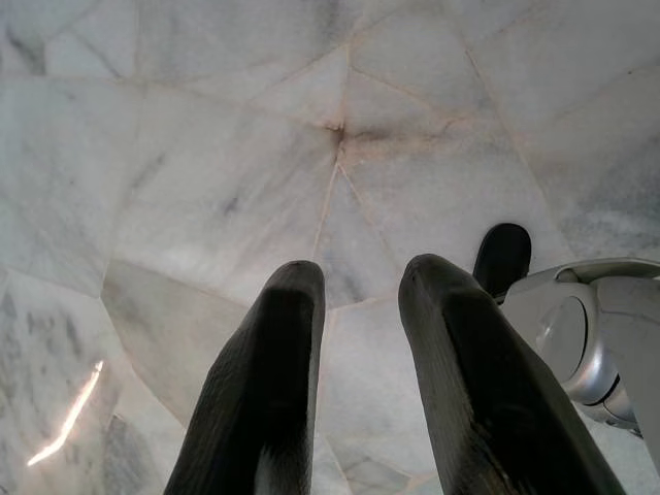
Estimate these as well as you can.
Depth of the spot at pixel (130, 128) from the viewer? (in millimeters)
Looks like 764 mm.
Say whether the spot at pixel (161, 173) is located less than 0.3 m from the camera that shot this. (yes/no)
No.
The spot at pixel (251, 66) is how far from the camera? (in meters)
0.679 m from the camera.
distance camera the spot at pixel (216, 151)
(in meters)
0.707 m from the camera.
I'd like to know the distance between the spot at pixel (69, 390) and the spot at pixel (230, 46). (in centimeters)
Around 73.6 cm, point to point.
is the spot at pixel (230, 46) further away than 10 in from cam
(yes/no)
Yes.
